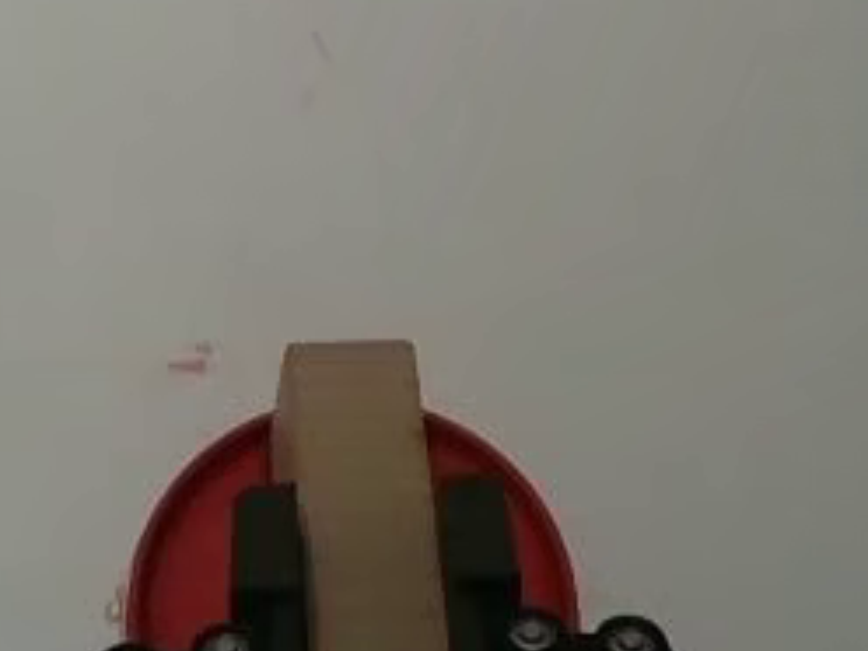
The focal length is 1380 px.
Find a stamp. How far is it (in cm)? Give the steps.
Location: (355, 421)
Edges: (305, 540), (434, 529)
Size in pixels = sqrt((434 - 305)^2 + (540 - 529)^2) = 129 px
Physical size ≈ 1.6 cm
Depth = focal length * physical size / size in pixels = 1380 * 1.6 / 129 = 17.1 cm
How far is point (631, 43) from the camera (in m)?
0.272
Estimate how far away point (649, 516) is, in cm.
22.0
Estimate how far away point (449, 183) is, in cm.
25.3
